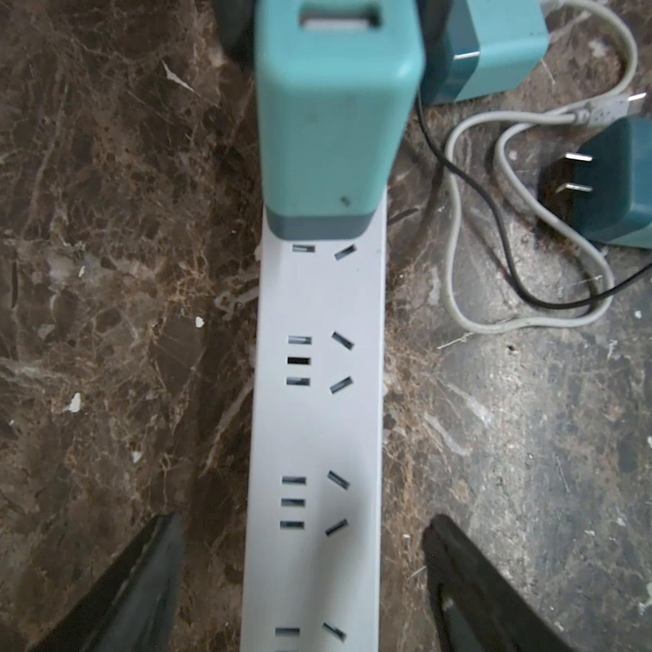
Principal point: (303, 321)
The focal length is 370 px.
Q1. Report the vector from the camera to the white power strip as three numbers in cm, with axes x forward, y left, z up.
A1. [11.7, -0.4, -4.9]

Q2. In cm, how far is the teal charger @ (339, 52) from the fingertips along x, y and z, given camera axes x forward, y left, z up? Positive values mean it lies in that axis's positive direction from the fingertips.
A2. [-4.3, -0.6, 8.7]

